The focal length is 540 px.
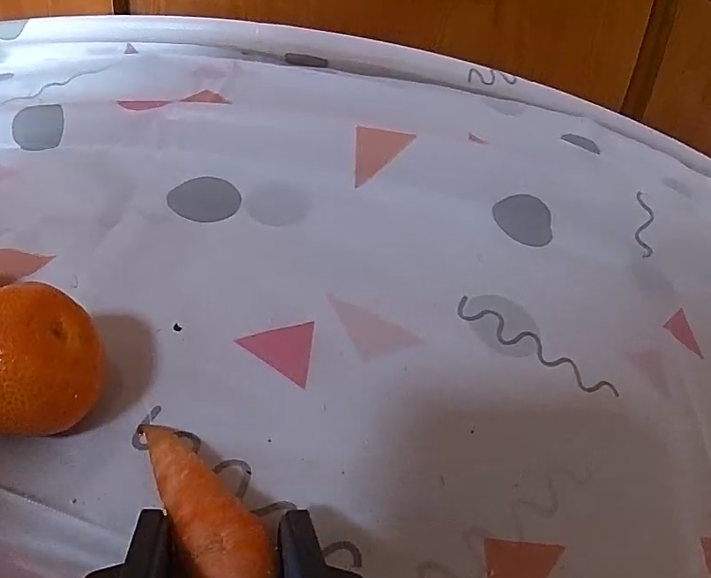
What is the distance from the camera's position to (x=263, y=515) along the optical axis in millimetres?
118

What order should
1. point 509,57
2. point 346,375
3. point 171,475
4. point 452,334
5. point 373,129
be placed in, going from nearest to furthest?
point 171,475 < point 346,375 < point 452,334 < point 373,129 < point 509,57

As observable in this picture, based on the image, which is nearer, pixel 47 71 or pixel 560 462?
pixel 560 462

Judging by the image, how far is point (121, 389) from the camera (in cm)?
13.7

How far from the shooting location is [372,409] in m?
0.150

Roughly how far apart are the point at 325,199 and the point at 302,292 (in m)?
0.057

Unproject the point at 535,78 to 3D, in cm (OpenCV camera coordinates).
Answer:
(13.5, -15.2, 35.6)

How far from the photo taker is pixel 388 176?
23.1cm

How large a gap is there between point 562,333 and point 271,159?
0.458 feet

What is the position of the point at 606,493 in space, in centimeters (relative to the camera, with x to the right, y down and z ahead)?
(7.9, 5.6, 14.3)

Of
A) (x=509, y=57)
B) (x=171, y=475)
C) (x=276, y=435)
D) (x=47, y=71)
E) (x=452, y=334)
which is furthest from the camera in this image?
(x=509, y=57)

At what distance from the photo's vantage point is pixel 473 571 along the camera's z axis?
4.61 inches

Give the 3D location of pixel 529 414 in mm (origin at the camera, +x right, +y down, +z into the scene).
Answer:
(56, 36, 160)

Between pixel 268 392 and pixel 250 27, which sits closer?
pixel 268 392

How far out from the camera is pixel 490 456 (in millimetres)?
145

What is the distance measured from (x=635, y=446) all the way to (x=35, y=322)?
0.596 feet

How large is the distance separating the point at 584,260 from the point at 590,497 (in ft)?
0.383

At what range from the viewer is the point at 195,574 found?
94 mm

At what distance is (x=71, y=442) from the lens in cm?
12.0

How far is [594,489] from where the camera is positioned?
0.469ft

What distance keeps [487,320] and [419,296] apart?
1.01 inches

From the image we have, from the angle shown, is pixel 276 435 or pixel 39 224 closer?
pixel 276 435

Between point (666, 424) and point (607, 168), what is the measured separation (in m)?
0.187
